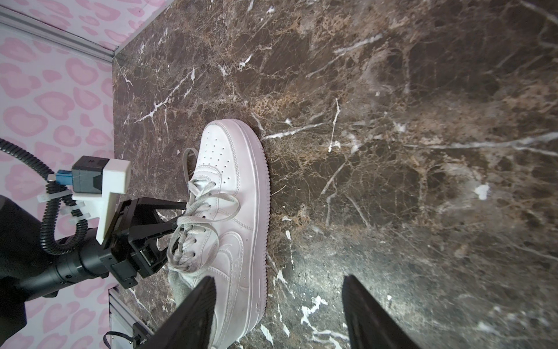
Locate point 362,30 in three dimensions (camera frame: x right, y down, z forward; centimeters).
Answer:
(8.7, -13.8, 19.9)

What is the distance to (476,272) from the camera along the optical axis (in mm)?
157

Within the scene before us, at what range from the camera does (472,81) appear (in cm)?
15.5

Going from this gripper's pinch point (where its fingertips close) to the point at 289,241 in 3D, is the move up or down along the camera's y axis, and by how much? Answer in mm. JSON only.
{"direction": "down", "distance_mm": 30}

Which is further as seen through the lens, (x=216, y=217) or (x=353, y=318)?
(x=216, y=217)

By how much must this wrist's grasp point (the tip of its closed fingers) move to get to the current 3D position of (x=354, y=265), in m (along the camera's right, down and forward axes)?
(0.084, 0.041, 0.116)

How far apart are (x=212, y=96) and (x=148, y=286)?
477 millimetres

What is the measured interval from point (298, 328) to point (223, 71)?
14.50 inches

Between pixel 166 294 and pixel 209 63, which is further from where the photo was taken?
pixel 166 294

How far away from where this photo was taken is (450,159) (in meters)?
0.164

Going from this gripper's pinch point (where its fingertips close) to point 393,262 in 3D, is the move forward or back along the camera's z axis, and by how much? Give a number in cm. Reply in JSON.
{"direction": "forward", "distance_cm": 9.5}

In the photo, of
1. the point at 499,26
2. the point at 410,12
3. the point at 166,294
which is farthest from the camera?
the point at 166,294

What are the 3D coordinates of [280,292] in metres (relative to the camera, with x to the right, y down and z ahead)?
(0.003, 0.150, 0.266)

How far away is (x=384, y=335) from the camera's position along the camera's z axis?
0.060 m

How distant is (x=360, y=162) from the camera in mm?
204

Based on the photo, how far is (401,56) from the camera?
0.182 metres

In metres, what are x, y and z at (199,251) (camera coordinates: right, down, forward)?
(-0.088, 0.080, 0.219)

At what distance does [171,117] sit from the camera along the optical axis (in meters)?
0.412

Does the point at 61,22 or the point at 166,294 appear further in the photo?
the point at 61,22

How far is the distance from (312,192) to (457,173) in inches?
5.17

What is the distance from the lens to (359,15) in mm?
201

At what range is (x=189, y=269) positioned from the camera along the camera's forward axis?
0.209 metres

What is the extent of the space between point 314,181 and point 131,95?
56.7 cm

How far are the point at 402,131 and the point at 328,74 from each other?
9.8cm

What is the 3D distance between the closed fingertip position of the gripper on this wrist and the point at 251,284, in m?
0.172

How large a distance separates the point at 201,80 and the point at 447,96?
353mm

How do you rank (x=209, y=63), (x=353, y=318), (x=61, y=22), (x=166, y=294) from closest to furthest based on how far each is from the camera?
(x=353, y=318) < (x=209, y=63) < (x=166, y=294) < (x=61, y=22)
